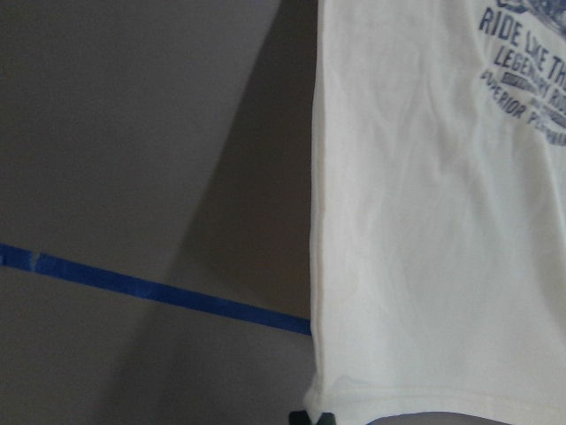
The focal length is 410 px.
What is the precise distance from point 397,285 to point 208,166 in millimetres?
144

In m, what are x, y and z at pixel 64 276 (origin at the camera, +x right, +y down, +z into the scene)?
(-0.109, 0.031, 0.204)

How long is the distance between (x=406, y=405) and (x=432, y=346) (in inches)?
1.81

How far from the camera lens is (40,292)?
0.659 ft

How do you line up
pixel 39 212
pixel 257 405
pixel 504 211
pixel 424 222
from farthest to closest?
1. pixel 504 211
2. pixel 424 222
3. pixel 257 405
4. pixel 39 212

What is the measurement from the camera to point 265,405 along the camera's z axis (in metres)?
0.256

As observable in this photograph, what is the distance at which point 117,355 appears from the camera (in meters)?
0.217

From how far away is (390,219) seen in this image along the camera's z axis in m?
0.266

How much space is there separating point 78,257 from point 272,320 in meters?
0.116

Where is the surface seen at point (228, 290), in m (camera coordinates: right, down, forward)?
(-0.032, 0.044, 0.240)

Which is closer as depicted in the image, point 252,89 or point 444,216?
point 252,89

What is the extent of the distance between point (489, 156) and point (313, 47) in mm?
149

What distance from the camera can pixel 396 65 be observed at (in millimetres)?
252

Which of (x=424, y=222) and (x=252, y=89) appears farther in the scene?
(x=424, y=222)

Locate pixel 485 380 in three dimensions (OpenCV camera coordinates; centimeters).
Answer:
(15.4, 12.5, 31.2)

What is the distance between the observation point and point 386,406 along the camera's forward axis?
0.244m

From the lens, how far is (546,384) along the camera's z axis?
331mm

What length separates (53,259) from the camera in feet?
0.661

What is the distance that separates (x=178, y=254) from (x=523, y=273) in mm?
261

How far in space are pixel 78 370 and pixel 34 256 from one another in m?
0.063

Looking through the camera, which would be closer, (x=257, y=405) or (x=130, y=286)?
(x=130, y=286)

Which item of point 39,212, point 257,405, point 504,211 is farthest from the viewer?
point 504,211

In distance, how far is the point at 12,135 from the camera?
7.49 inches
